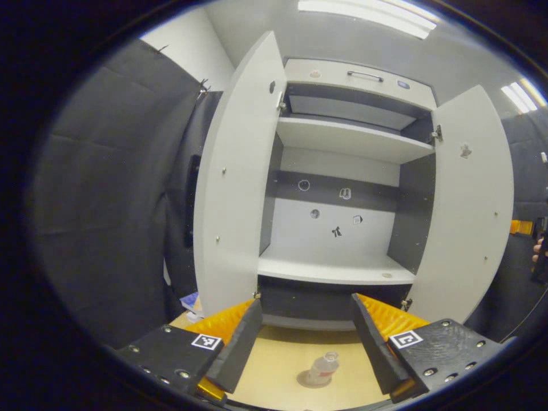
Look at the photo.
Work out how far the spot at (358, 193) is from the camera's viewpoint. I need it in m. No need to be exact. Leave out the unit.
0.70
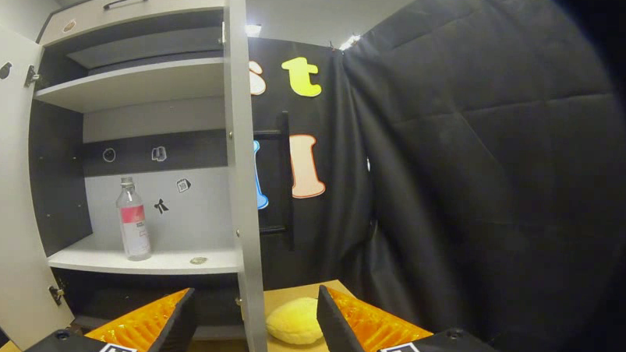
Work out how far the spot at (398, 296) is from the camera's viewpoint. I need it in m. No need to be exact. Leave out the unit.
1.01
